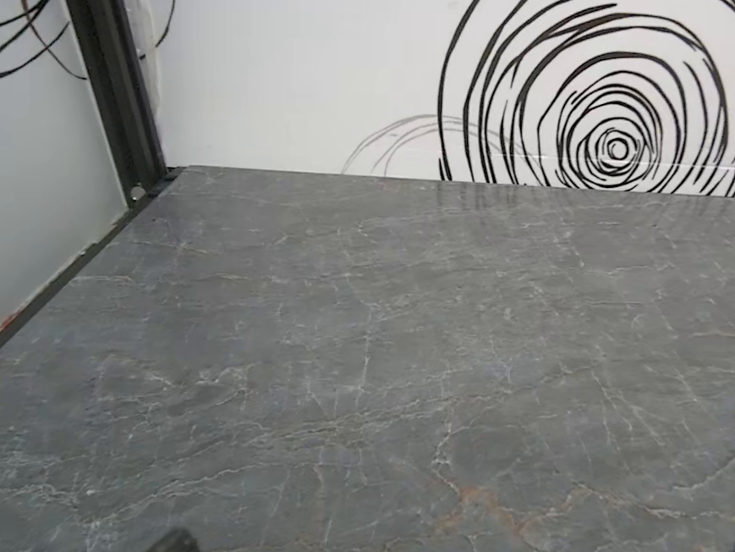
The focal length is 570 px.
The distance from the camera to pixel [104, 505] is 0.273 meters.
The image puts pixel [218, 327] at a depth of 0.358 meters.
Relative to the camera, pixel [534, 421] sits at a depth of 0.280 meters.
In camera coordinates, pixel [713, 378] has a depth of 0.288 meters.
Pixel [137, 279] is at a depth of 0.401 meters.
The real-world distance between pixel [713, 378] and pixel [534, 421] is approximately 0.107 meters.
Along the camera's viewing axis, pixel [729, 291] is 0.341 meters out.
